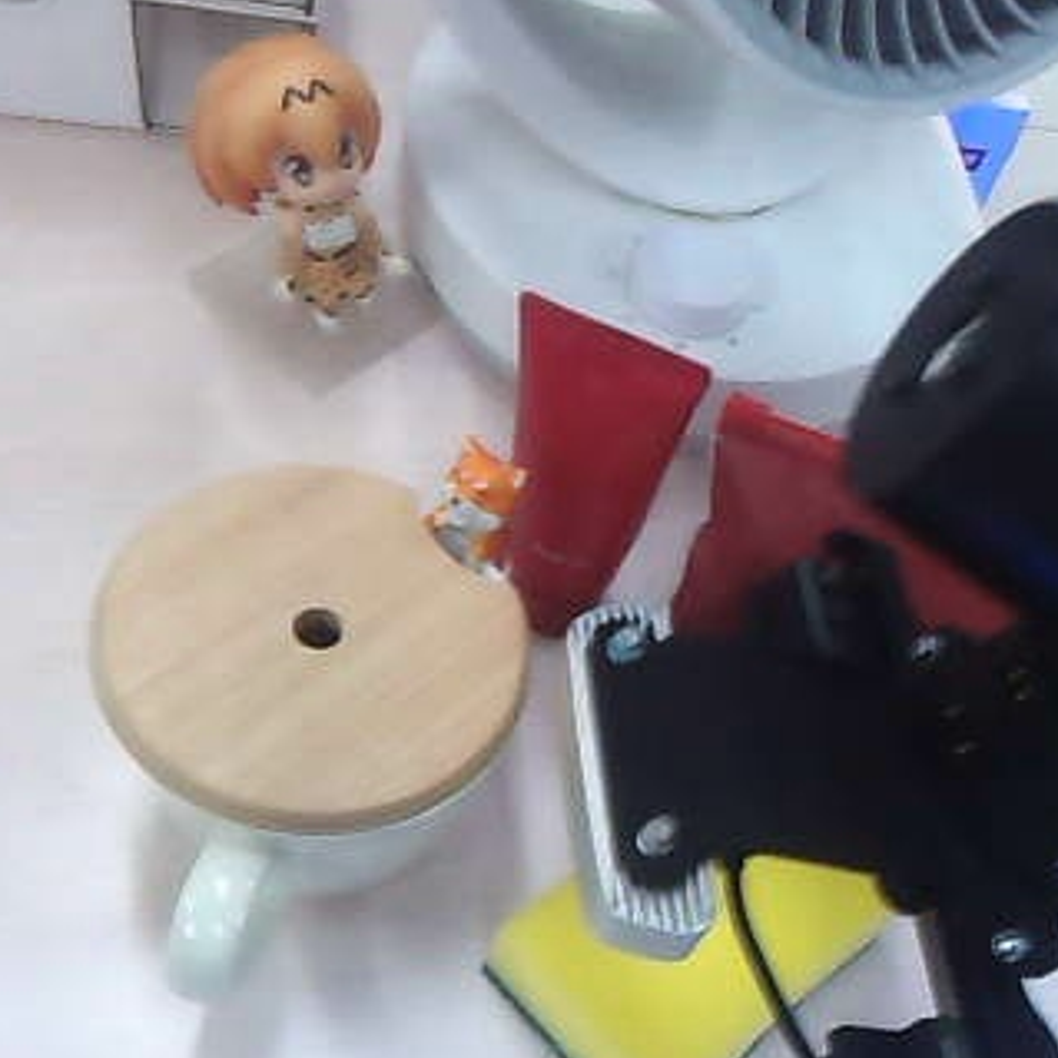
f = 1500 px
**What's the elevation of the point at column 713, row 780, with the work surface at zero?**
15.2 centimetres

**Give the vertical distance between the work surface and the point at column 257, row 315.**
0.0 centimetres

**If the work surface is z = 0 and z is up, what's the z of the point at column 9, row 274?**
0.0 centimetres

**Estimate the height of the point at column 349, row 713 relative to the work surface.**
8.1 centimetres

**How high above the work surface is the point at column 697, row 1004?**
3.0 centimetres

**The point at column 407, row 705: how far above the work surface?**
8.1 centimetres

